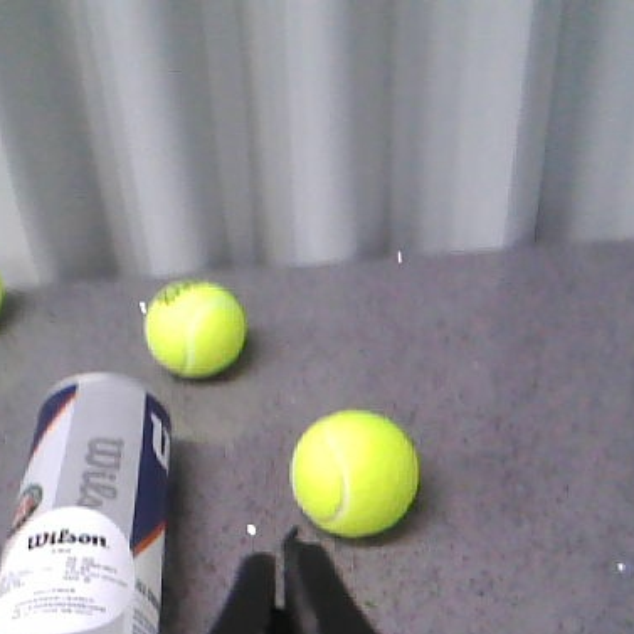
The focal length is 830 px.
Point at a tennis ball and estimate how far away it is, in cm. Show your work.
Pixel: (352, 461)
Edges: (290, 474), (417, 474)
Apparent span = 417 - 290 = 127 px
True span ≈ 6.7 cm
Depth = focal length × true span / apparent span = 830 × 6.7 / 127 = 43.8 cm
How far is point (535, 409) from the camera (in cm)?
52.4
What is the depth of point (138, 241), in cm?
70.9
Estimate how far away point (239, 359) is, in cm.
59.3
